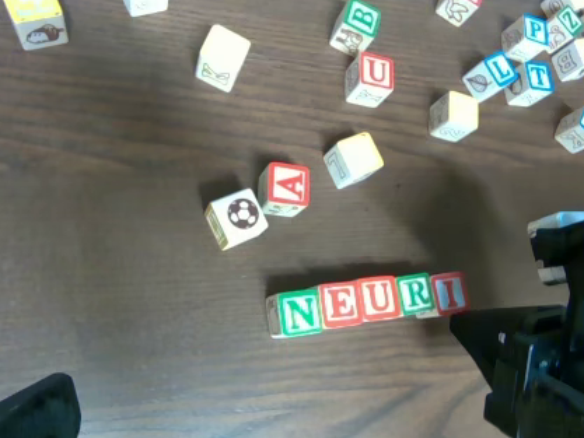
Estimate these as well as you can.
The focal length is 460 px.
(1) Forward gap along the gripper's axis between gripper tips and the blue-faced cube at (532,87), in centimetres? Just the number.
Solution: 37.5
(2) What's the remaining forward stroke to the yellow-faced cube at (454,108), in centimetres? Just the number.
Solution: 32.5
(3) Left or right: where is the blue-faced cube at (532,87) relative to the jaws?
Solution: right
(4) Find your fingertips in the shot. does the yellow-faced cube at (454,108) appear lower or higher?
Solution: higher
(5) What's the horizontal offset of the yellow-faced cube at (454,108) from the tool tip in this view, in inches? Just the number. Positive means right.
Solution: +5.3
